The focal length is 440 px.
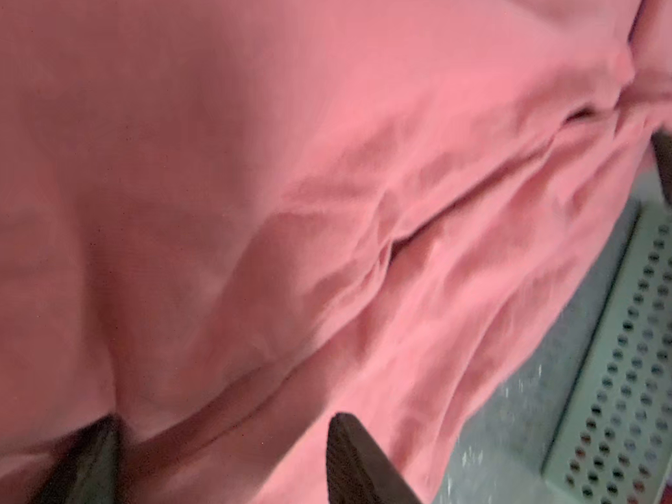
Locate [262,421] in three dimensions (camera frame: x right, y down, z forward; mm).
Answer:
(-20, 41, 116)

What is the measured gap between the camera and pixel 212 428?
0.356 ft

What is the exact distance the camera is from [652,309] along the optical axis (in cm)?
55.2

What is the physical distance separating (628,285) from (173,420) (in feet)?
1.889

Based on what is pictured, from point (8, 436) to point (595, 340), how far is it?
1.959 feet

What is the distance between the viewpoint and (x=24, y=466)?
7.4cm

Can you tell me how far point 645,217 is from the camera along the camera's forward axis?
0.574 metres

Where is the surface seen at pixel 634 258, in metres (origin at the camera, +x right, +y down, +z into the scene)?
(0.306, 0.001, 0.570)

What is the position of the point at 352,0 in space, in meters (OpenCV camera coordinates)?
(0.003, -0.043, 0.080)

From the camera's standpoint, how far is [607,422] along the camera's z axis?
21.58 inches

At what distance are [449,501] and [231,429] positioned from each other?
9.80 inches

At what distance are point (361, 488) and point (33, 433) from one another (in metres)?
0.059

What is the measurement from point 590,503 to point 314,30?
58.5 cm

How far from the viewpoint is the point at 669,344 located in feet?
1.797

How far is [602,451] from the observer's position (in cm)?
55.2

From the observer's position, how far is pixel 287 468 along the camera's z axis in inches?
4.90

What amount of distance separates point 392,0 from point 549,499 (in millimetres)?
732
